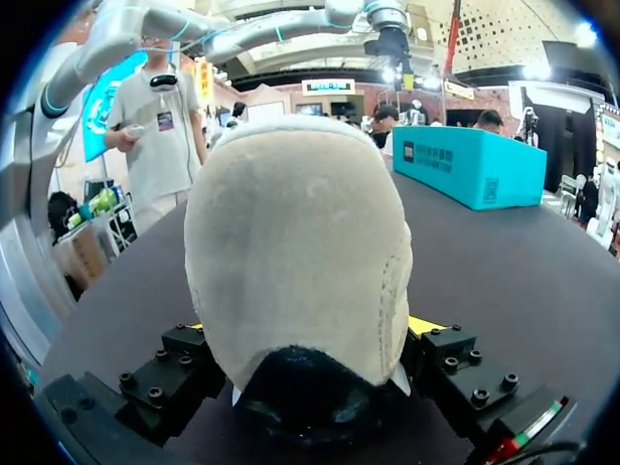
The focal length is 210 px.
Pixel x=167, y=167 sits 28 in from the camera.
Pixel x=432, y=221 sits 10 in from the camera.
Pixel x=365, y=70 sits 191 in from the camera.
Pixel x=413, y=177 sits 19 in from the camera.
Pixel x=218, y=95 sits 168 in from the camera.
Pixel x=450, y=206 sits 12 in from the camera.
